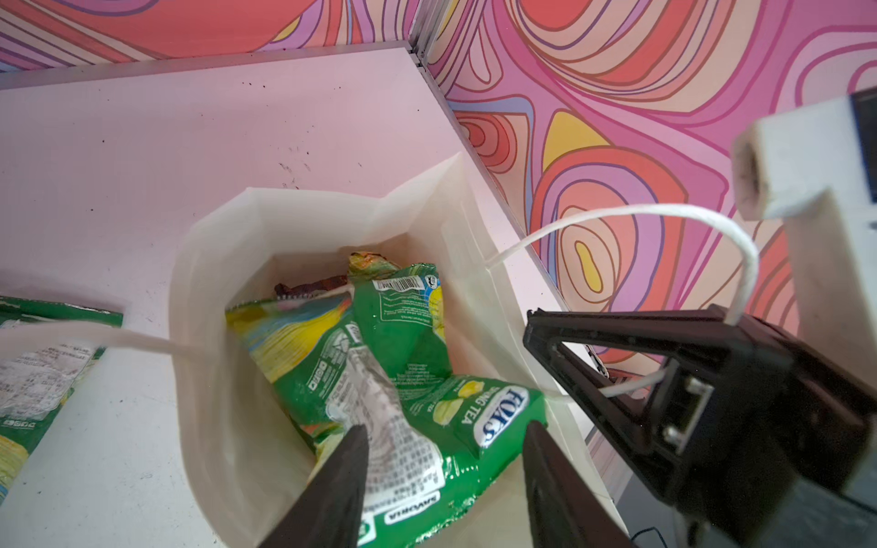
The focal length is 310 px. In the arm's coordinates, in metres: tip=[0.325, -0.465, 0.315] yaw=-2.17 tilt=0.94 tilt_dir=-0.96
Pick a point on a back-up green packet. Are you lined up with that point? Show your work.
Back-up green packet: at (351, 355)
Where the gripper would land if it went straight down: (320, 417)
Offset right in the image ≈ -0.018 m, ignoring height (the point only appears right of the landing spot because of the viewpoint)
Offset up in the image ≈ 0.033 m
Image right, in the arm's axes = (cos(yaw), sin(yaw)) = (cos(-2.17), sin(-2.17)) = (-0.564, -0.826)
Image up, in the arm's axes = (-sin(yaw), cos(yaw)) = (0.826, -0.564)
Move = offset right · image right + offset up · image up = -0.018 · (-0.564, -0.826) + 0.033 · (0.826, -0.564) = (0.037, -0.004) m
Goal = tip + move = (0.325, -0.465) + (0.037, -0.004) = (0.362, -0.469) m
Distance to move = √(0.037² + (-0.004)²) = 0.037 m
Lined up (within 0.02 m)? 0.037 ≥ 0.02, so no
